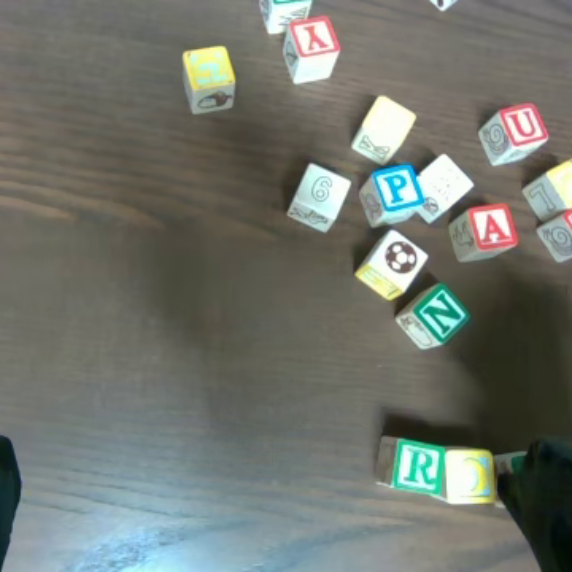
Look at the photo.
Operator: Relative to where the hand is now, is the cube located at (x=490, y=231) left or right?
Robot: right
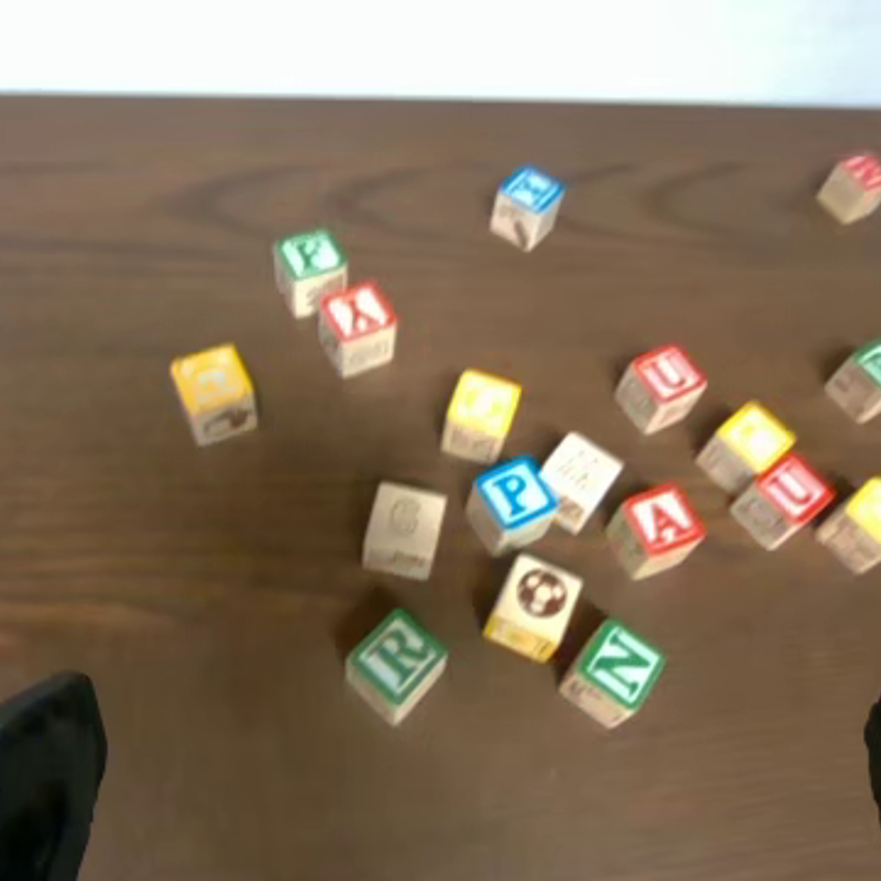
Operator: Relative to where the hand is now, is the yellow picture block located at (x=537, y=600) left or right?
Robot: right
